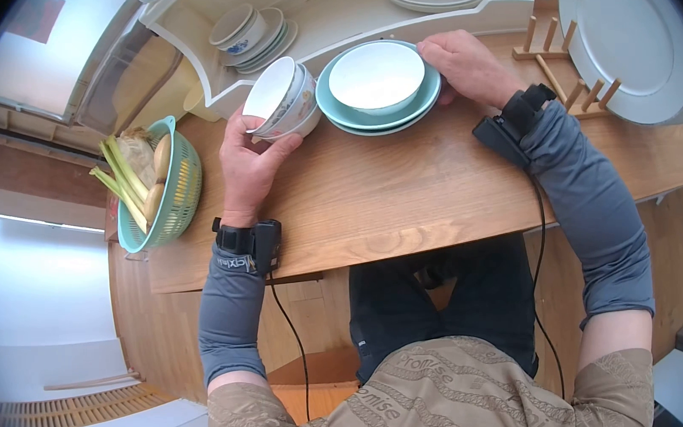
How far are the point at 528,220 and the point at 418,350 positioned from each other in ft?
0.93

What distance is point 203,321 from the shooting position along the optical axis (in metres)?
0.32

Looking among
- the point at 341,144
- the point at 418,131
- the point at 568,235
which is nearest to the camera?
the point at 568,235

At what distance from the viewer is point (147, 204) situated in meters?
0.36

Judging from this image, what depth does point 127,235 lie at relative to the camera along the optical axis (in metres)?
0.42

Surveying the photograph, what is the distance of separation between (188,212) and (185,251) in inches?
3.85

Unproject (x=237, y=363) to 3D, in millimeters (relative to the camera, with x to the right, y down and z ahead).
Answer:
(-145, 202, 295)

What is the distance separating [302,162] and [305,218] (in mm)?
84

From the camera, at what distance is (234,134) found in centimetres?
30.0

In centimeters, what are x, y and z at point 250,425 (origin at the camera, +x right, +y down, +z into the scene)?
(-10.1, 22.5, 19.9)

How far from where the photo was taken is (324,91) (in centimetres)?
28.7

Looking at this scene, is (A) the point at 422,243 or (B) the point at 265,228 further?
(B) the point at 265,228

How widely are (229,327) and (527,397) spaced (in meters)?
0.39

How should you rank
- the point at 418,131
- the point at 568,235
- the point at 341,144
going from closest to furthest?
1. the point at 568,235
2. the point at 418,131
3. the point at 341,144

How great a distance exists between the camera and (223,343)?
0.32 m

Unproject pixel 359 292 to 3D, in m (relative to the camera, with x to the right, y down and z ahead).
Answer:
(0.040, 0.175, 0.559)

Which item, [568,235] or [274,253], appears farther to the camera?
[274,253]

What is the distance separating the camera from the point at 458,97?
29.2 cm

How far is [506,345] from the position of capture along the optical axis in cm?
40.7

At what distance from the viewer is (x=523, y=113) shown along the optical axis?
0.19 meters

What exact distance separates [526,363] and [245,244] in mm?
611

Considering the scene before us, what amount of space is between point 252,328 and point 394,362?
246 millimetres

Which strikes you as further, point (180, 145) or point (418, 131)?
point (180, 145)
